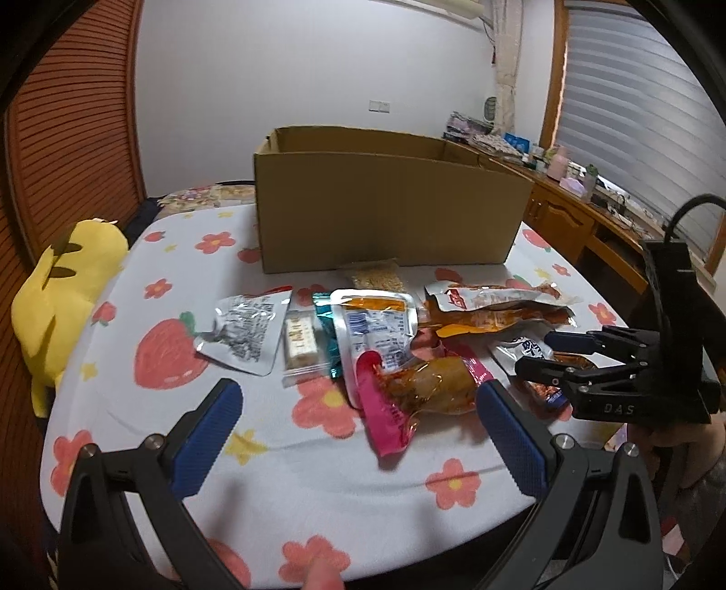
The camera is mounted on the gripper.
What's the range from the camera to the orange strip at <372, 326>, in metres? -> 0.195 metres
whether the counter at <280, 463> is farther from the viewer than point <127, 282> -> no
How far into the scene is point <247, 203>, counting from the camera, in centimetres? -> 109.2 centimetres
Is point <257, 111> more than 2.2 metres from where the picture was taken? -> no
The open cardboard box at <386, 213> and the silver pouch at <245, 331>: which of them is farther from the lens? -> the open cardboard box
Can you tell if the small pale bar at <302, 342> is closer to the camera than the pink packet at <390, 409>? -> no
